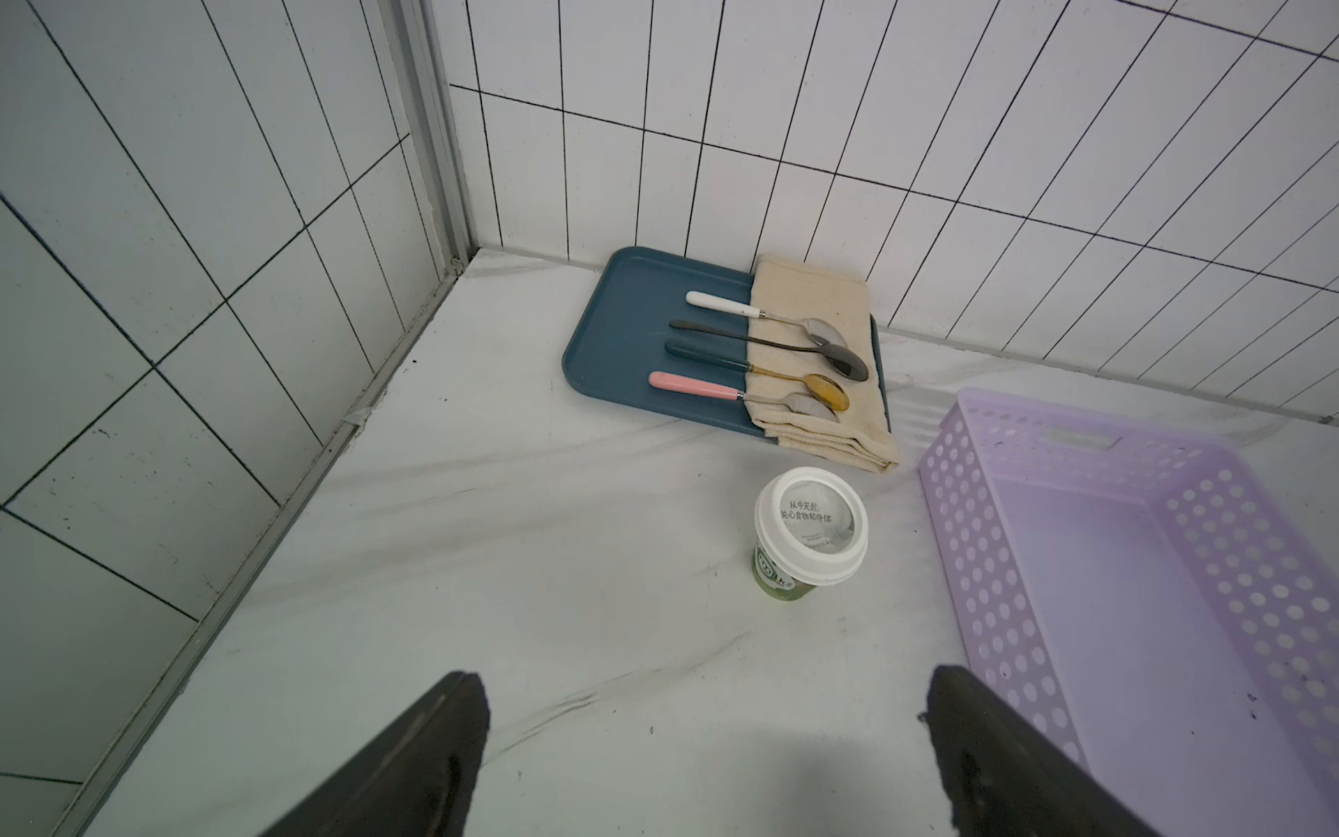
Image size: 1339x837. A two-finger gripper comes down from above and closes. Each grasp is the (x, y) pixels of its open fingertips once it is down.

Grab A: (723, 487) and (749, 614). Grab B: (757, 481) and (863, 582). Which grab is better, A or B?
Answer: B

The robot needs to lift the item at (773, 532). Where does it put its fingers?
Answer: [[743, 495], [858, 589]]

